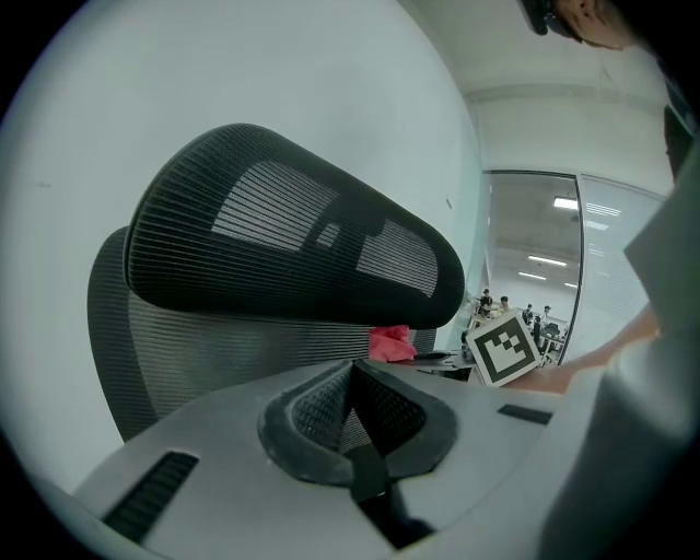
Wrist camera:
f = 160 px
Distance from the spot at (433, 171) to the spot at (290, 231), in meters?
Approximately 0.653 m.
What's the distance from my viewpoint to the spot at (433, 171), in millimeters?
Approximately 526 mm.
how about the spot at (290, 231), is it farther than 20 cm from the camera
No.
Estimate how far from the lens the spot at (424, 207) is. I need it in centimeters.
Approximately 51.4 cm.
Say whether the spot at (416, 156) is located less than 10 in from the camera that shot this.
No.
